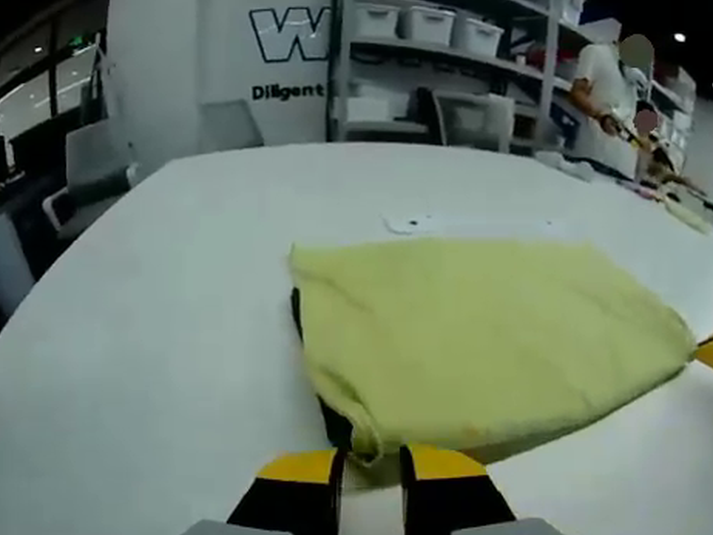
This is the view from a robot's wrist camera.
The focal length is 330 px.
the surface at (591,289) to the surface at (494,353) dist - 16.6 cm.
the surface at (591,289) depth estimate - 26.3 cm.
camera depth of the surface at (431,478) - 7.9 cm.
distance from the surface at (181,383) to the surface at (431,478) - 15.7 cm.
